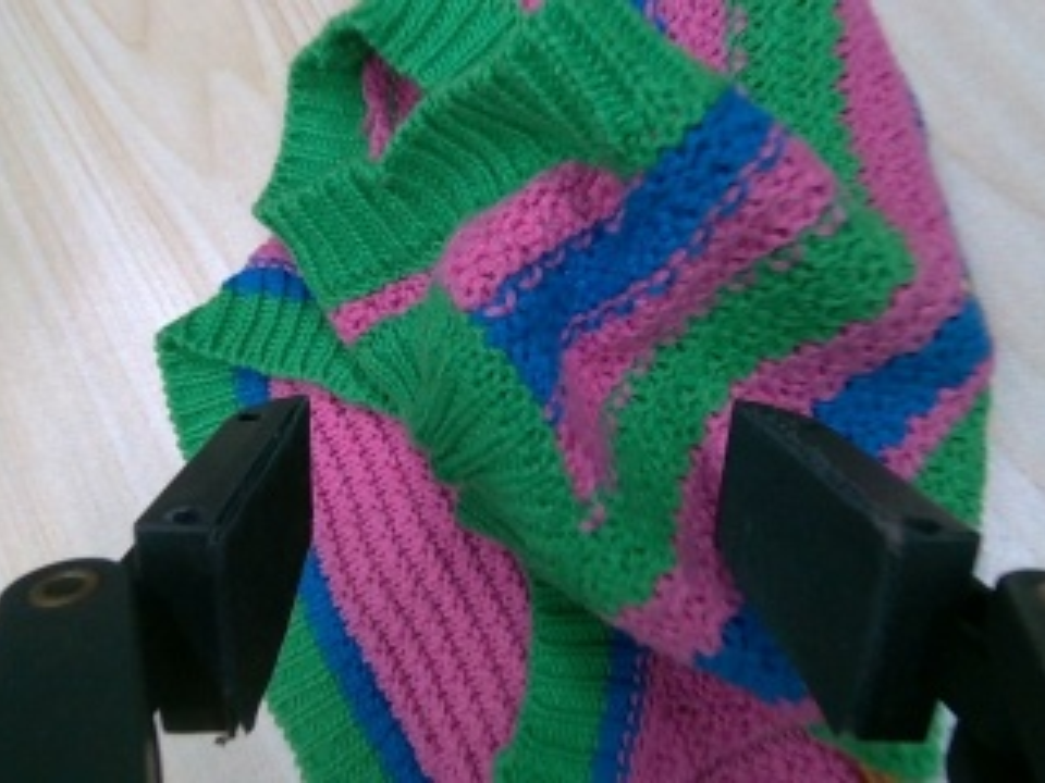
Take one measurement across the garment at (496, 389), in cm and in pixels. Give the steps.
Actual size ≈ 15.7 cm
Opposite edges: (168, 389), (984, 389)
Apparent size = 984 - 168 = 816 px
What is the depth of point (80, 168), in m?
0.181
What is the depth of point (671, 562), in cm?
9.8
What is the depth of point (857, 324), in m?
0.104
